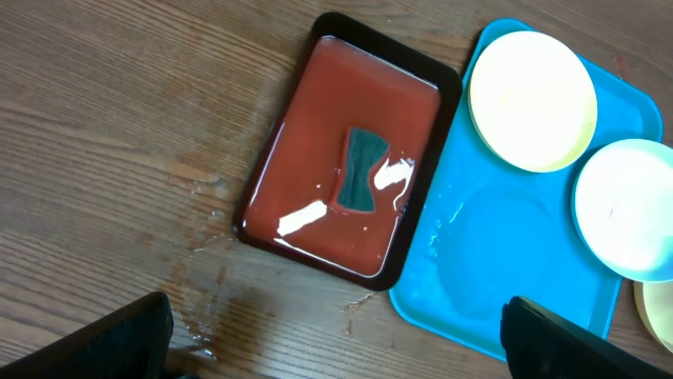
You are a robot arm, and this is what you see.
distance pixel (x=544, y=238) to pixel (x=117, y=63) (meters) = 0.552
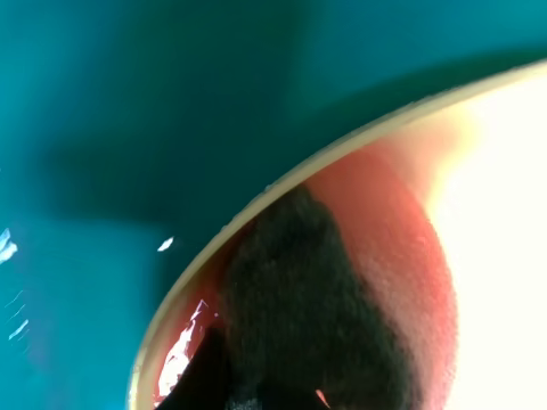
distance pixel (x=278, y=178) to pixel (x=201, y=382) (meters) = 0.052
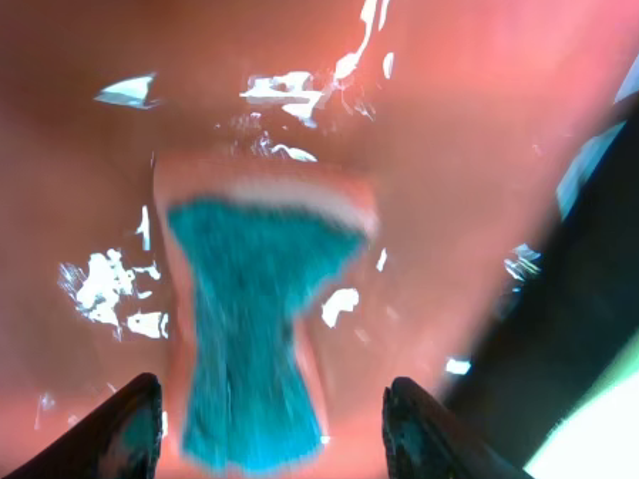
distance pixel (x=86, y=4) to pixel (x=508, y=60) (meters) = 0.093
